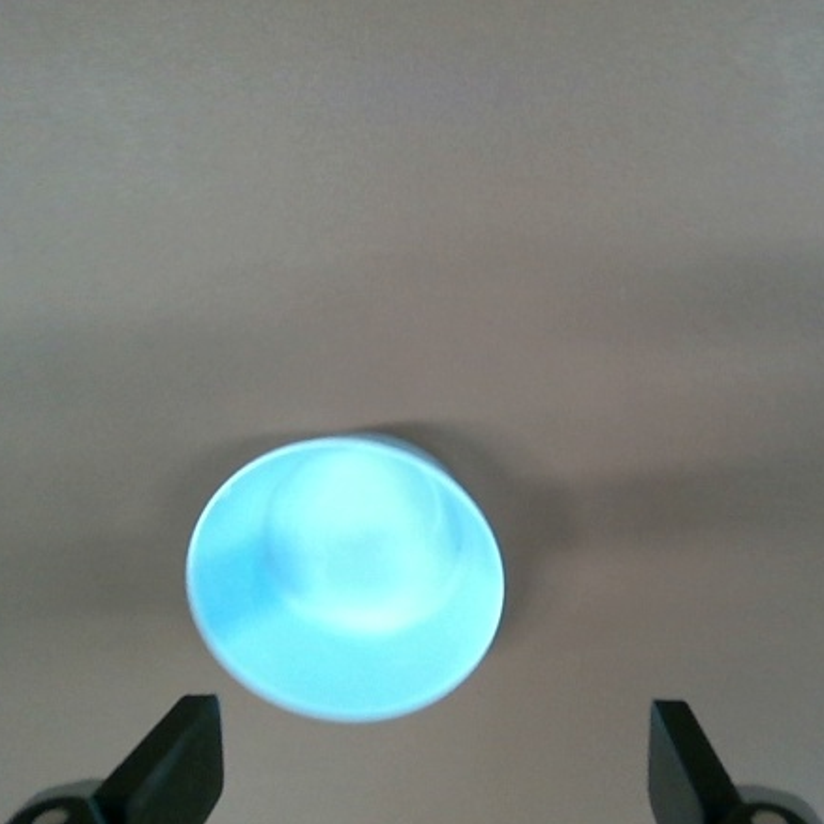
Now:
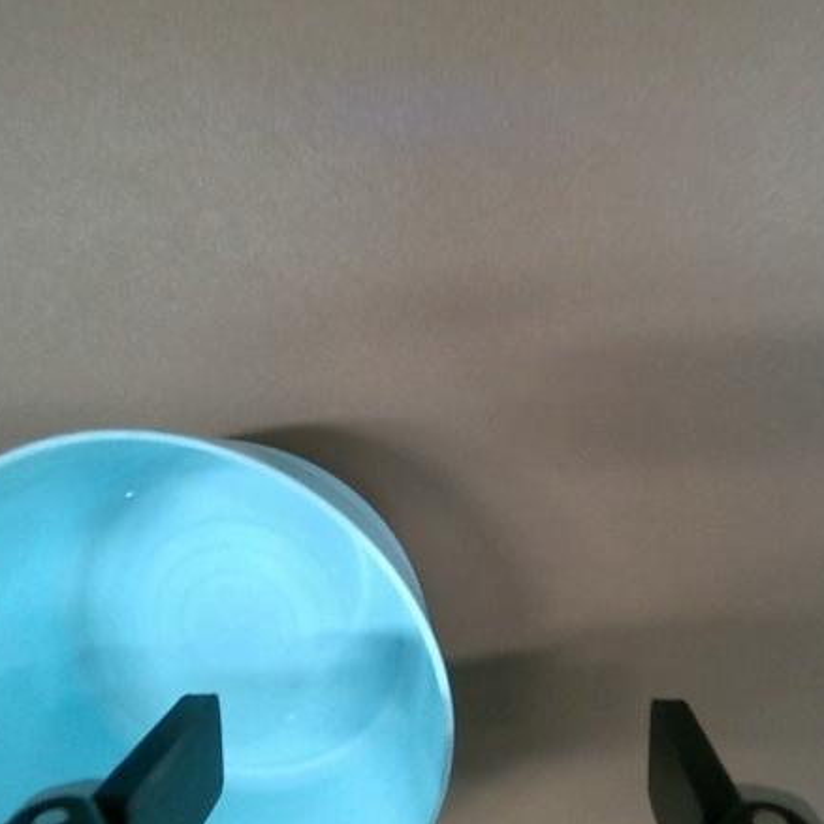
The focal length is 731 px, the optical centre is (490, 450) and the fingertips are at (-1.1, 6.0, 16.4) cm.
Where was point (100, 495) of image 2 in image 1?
[278, 474]
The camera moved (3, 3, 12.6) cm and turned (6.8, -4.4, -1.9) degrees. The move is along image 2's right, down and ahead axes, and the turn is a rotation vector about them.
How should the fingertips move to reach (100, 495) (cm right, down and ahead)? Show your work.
Match in image 1: (278, 474)
Lens distortion: small
With the camera's turn undone = (278, 474) rotated by (-6.8, 4.4, 1.9) degrees = (334, 554)
Parallax in x = 334 - 100 = 234 px
Pixels from centre = 334 - 490 = -156 px
Depth = (focal length × move right - pixels from centre × move ahead) / parallax = (731 × 3 - (-156) × 12.6) / 234 = (2193 - (-1965.6)) / 234 = 4158.6 / 234 = 17.8 cm
Right of the camera = (x - centre x) × depth / focal length = (100 - 490) × 17.8 / 731 = -9.5 cm
Down from the camera = (y - centre y) × depth / focal length = (495 - 450) × 17.8 / 731 = 1.1 cm
From the fingertips = (right, down, depth) - fingertips = (-9.5, 1.1, 17.8) - (-1.1, 6.0, 16.4) = (-8.4, -4.9, 1.4) cm
Between the fingers? no
